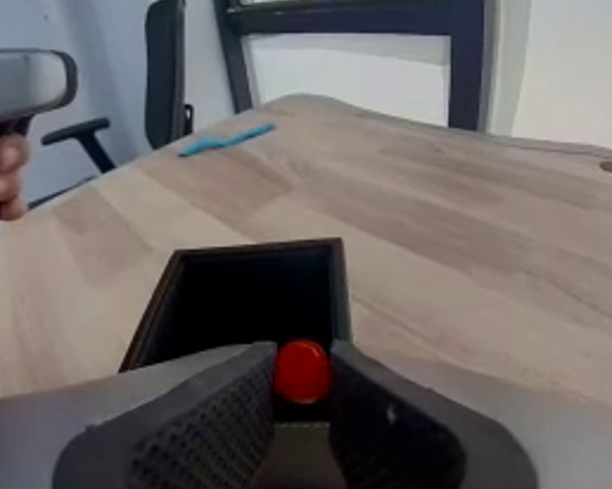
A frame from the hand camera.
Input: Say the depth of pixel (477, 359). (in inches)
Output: 9.2 inches.
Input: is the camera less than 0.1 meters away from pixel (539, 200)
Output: No.
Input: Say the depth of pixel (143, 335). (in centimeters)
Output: 14.1 centimeters.
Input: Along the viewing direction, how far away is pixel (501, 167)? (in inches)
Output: 16.2 inches.
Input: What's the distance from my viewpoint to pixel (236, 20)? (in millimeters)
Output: 1113 millimeters.
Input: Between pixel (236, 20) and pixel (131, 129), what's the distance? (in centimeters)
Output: 90.9 centimeters.
